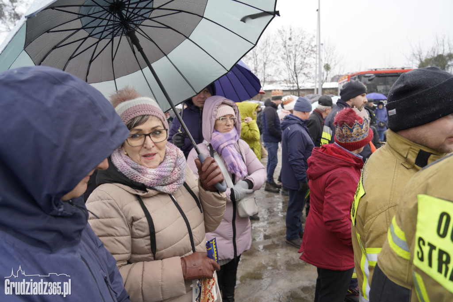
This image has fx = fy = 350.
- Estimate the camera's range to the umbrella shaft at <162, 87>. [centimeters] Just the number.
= 146
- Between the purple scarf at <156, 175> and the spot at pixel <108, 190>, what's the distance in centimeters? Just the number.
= 18
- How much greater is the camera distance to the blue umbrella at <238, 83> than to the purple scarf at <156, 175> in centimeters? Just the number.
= 94
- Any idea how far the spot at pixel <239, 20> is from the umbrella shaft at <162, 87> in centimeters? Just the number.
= 45
